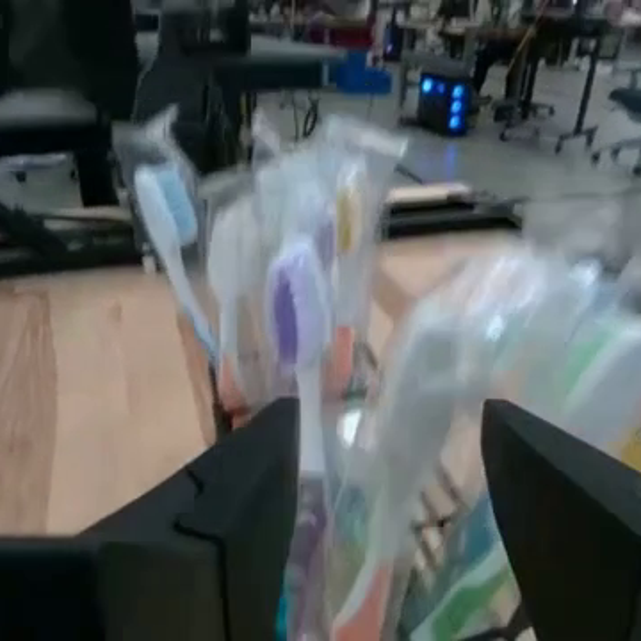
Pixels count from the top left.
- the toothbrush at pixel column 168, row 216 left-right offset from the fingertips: Left 7.0 cm
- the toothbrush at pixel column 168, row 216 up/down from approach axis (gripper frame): Up 1.9 cm
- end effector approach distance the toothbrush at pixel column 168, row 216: 11.0 cm
